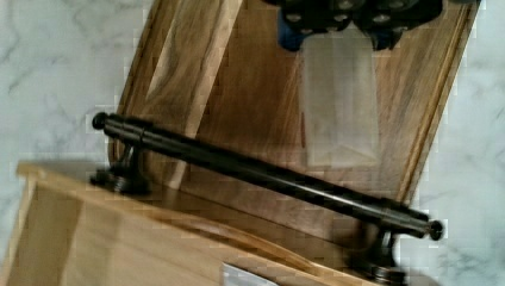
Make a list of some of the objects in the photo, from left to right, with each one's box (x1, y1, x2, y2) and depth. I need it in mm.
- light wooden box: [0, 162, 374, 286]; 378 mm
- brown wooden tray: [118, 0, 476, 241]; 385 mm

